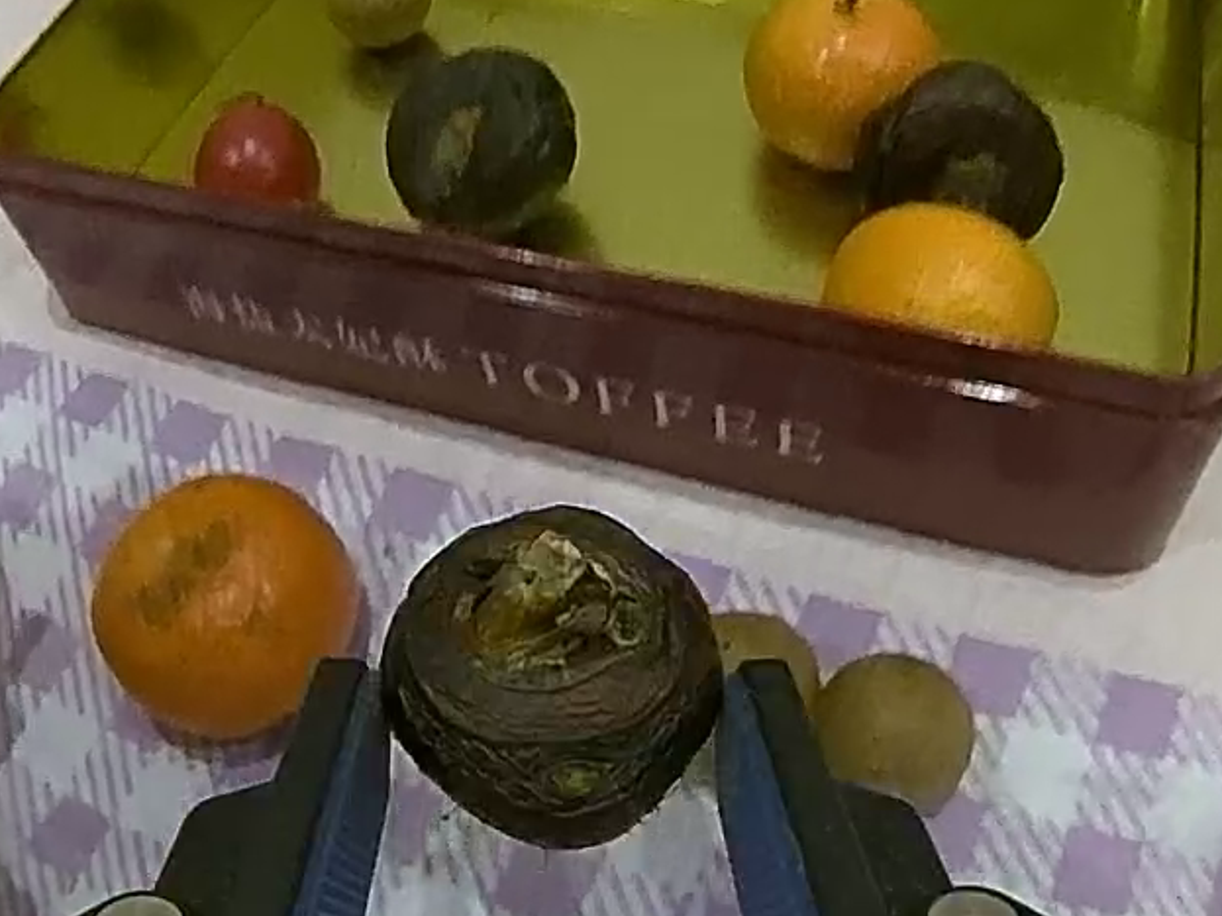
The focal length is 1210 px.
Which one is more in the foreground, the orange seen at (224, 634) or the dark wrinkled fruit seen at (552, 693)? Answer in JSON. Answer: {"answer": "dark wrinkled fruit"}
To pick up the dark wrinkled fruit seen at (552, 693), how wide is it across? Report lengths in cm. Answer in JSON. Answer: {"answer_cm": 3.3}
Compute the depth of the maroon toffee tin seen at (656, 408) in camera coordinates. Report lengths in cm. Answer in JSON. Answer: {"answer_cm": 19.1}
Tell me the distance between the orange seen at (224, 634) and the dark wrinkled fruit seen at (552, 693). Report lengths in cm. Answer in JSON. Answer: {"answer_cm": 7.6}
